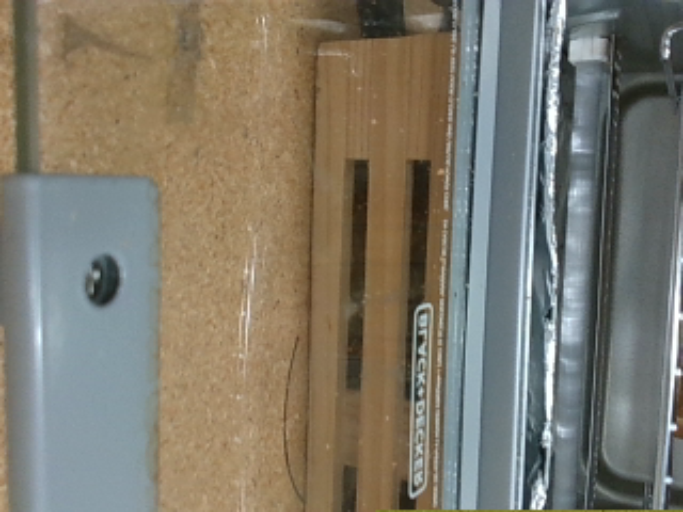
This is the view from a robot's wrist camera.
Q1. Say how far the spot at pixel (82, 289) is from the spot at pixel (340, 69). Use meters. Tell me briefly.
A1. roughly 0.180 m

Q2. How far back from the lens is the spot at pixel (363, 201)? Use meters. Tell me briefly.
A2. About 0.247 m from the camera.

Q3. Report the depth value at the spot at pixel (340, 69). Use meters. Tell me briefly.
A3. Maybe 0.247 m.

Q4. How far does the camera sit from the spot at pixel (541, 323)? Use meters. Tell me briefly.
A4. 0.238 m.

